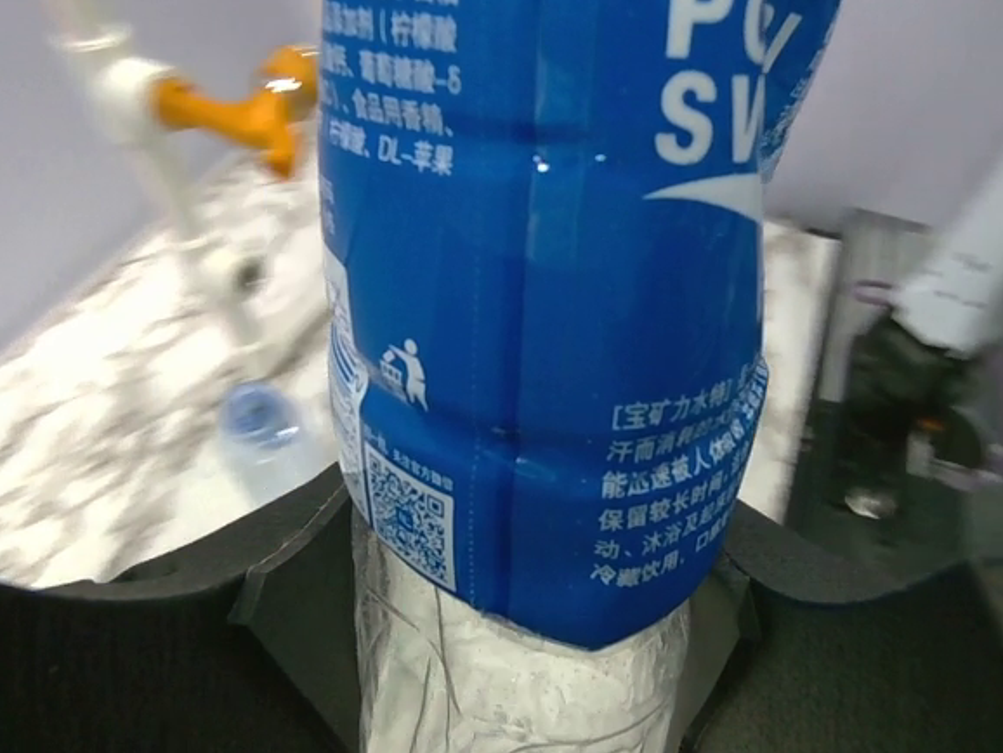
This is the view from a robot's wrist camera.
> To approach the orange valve at (257, 124) from the side away from the bottle at (547, 150), do I come in from the left or right, in the camera view?
left
> If the arm on the image's left takes whichever of the two is further left, which does it take, the blue cap at (257, 415) or the bottle at (547, 150)?
the blue cap
> Would the lens need a shorter focus distance for the bottle at (547, 150) than for the orange valve at (257, 124)?
yes
> If the blue cap at (257, 415) were perfectly sharp in this shot, would any blur on the bottle at (547, 150) come from it being behind the focus or in front of the focus?
in front of the focus
